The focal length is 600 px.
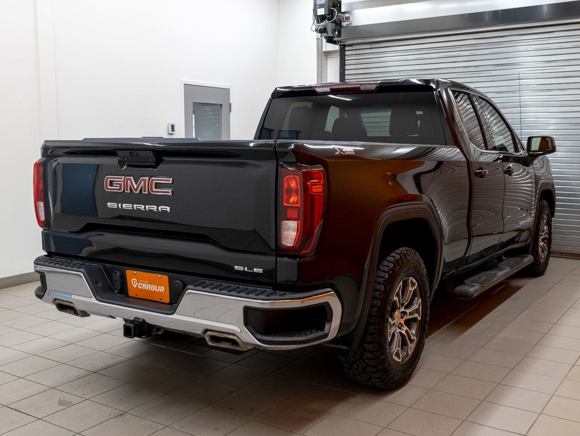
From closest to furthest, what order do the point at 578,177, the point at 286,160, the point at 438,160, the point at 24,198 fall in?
the point at 286,160 → the point at 438,160 → the point at 24,198 → the point at 578,177

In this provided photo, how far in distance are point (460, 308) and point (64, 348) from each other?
3.16 meters

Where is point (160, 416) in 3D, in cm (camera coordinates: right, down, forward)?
(-64, 99, 298)

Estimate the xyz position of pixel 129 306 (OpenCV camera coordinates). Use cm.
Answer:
(-77, 43, 287)

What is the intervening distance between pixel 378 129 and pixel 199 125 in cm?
473

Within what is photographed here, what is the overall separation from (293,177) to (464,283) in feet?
6.95

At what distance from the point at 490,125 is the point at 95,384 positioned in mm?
3481

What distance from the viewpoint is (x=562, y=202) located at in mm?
7918

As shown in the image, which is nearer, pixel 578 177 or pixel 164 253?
pixel 164 253

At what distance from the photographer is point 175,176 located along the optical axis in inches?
111

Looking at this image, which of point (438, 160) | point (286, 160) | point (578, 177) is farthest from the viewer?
point (578, 177)

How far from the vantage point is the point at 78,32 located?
6.58m

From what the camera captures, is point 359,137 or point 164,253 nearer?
point 164,253

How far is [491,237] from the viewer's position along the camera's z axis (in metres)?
4.54

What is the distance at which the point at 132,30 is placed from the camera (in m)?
7.27

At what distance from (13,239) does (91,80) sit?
6.54ft

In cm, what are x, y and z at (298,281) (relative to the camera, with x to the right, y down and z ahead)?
(4, 27, 255)

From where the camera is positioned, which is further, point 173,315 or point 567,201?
point 567,201

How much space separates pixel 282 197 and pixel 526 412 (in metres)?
1.71

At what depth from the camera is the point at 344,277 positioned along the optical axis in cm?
274

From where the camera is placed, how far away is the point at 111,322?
15.4ft

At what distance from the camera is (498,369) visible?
144 inches

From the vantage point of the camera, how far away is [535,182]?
5617 millimetres
